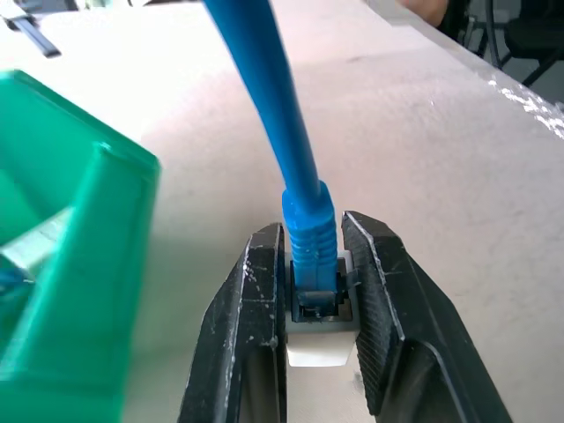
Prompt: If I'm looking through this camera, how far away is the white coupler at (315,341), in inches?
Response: 3.2 in or so.

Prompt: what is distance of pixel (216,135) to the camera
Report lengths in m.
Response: Its depth is about 0.230 m.

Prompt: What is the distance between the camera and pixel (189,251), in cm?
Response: Close to 15.9 cm.

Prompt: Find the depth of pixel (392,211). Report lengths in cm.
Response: I'd estimate 16.9 cm.

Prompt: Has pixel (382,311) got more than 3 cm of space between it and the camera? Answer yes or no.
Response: yes

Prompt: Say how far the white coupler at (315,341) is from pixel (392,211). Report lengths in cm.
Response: Looks like 10.4 cm.

